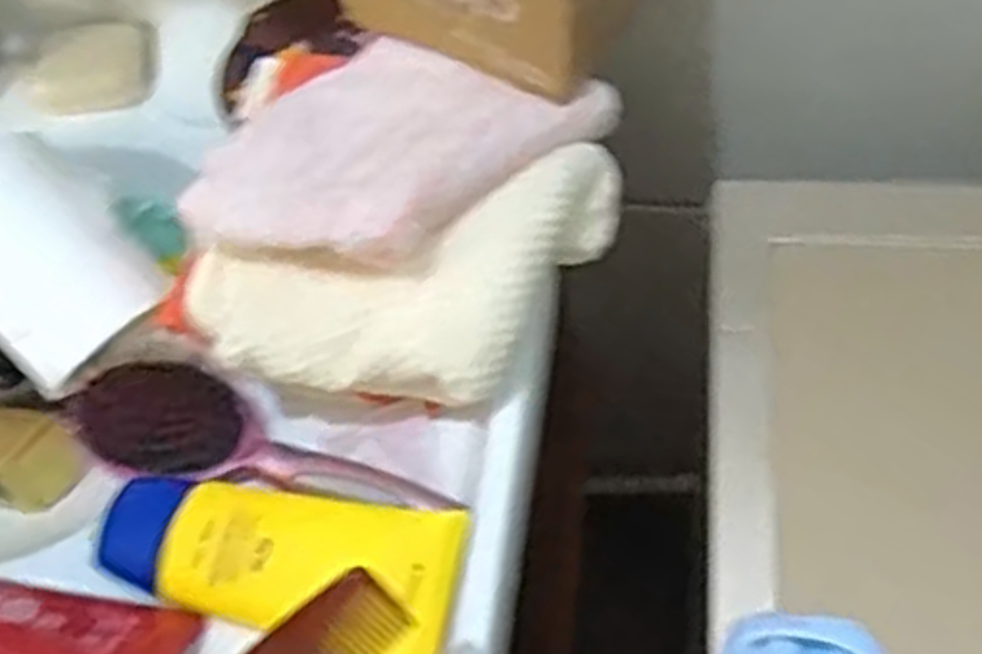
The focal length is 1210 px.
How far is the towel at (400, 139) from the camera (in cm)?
62.7
